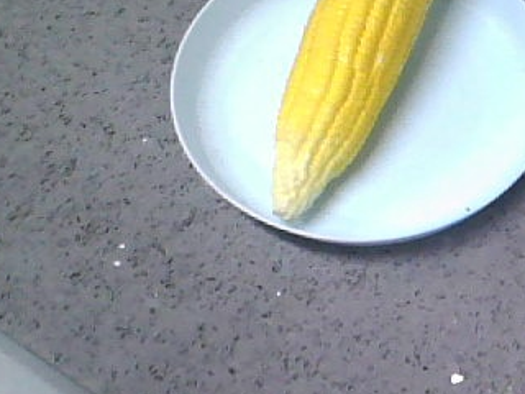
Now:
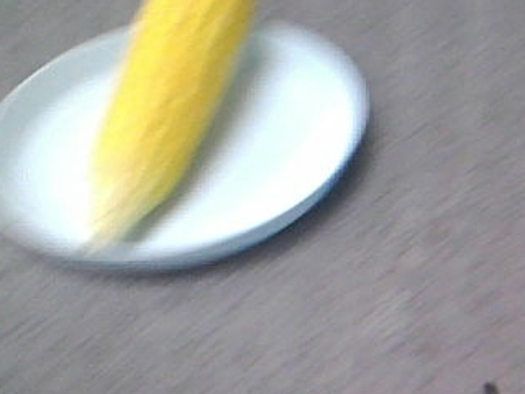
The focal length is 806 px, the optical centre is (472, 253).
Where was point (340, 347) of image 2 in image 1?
[509, 368]
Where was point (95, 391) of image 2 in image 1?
[276, 369]
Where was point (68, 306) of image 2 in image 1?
[255, 266]
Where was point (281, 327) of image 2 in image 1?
[454, 333]
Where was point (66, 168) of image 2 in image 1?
[260, 102]
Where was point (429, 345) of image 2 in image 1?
out of view
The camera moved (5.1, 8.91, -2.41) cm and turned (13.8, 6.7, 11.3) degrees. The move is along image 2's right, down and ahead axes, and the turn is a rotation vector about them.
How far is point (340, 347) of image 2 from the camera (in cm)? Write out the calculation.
In image 1: (509, 368)
Lens distortion: small
Without the rotation = (509, 368) rotated by (-13.8, -6.7, -11.3) degrees = (457, 575)
Disparity in y = 575 - 347 = 228 px
Pixels from centre = 575 - 253 = 322 px
Depth = (focal length · move down - pixels from centre · move ahead) / disparity = (806 · 8.91 - 322 · (-2.41)) / 228 = (7181.46 - (-776.02)) / 228 = 7957.48 / 228 = 34.9 cm
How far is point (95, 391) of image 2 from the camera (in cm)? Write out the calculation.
In image 1: (276, 369)
Lens distortion: small
Without the rotation = (276, 369) rotated by (-13.8, -6.7, -11.3) degrees = (204, 637)
Disparity in y = 637 - 391 = 246 px
Pixels from centre = 637 - 253 = 384 px
Depth = (focal length · move down - pixels from centre · move ahead) / disparity = (806 · 8.91 - 384 · (-2.41)) / 246 = (7181.46 - (-925.44)) / 246 = 8106.9 / 246 = 33.0 cm
